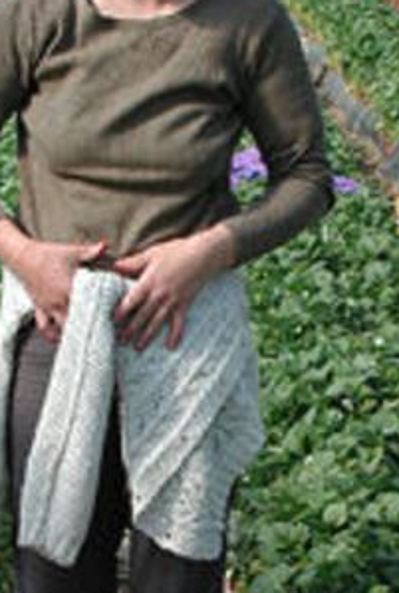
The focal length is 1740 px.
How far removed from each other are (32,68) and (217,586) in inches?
36.8

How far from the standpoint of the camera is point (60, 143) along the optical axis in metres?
2.73

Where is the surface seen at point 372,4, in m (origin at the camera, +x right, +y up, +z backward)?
(1.66, 2.81, -16.87)

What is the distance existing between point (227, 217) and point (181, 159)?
0.51 feet

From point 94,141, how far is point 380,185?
8155mm

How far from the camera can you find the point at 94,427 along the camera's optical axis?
2.71m

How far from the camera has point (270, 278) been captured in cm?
645

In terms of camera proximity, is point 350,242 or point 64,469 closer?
point 64,469

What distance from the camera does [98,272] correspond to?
2.68 metres

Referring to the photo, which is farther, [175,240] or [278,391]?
[278,391]

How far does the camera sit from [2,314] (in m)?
2.87

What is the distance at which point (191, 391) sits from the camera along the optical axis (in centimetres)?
274

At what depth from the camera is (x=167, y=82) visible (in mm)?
2689

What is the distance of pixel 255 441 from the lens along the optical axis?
2.84 metres

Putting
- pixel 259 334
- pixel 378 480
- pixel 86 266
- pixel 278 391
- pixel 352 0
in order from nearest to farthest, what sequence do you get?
1. pixel 86 266
2. pixel 378 480
3. pixel 278 391
4. pixel 259 334
5. pixel 352 0

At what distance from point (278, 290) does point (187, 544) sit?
3.42 meters

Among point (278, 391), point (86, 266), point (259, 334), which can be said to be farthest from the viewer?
point (259, 334)

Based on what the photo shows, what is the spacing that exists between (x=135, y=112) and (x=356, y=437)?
1995 millimetres

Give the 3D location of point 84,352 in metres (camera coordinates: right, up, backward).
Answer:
(-0.18, -0.09, -2.69)

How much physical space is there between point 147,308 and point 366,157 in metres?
9.96

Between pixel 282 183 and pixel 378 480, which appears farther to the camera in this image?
pixel 378 480

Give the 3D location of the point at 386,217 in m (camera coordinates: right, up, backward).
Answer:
(0.81, 0.34, -7.56)

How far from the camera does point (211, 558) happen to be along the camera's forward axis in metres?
2.85
